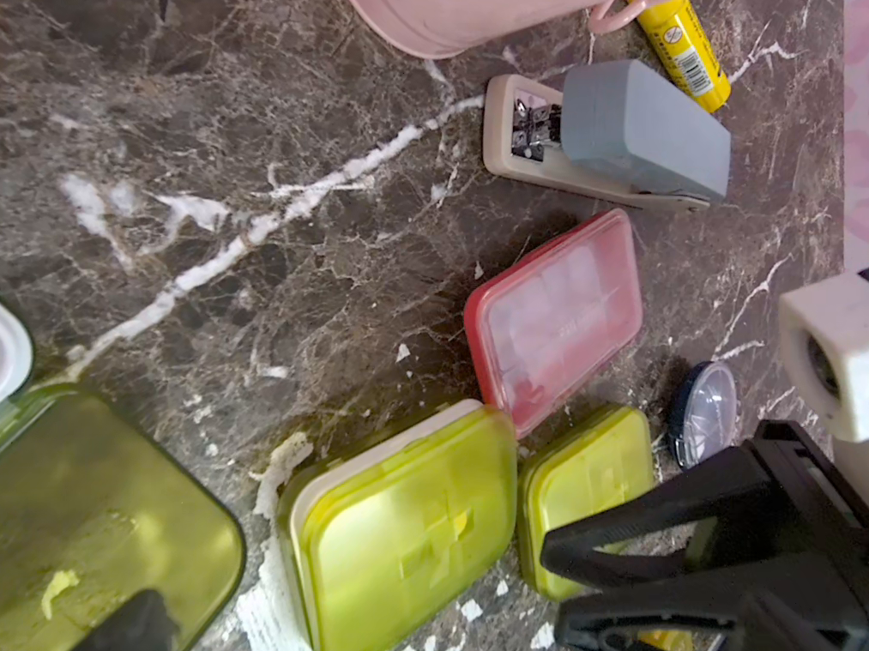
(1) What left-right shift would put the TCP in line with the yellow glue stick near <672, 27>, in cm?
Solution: Around 11.9 cm right.
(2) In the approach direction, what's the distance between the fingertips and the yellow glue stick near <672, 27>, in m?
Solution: It's 0.273 m.
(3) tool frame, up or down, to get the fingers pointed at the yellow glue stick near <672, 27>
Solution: It's up in the gripper's frame.
